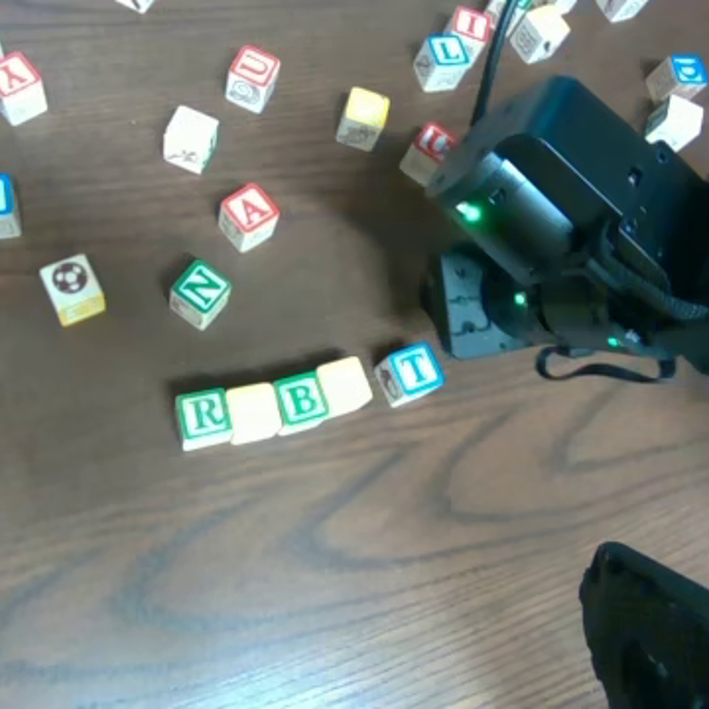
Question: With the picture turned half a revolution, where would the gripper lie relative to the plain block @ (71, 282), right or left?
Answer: Left.

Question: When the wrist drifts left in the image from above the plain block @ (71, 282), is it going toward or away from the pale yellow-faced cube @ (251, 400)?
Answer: Away from.

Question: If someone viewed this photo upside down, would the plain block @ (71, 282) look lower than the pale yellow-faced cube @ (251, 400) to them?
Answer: Yes.

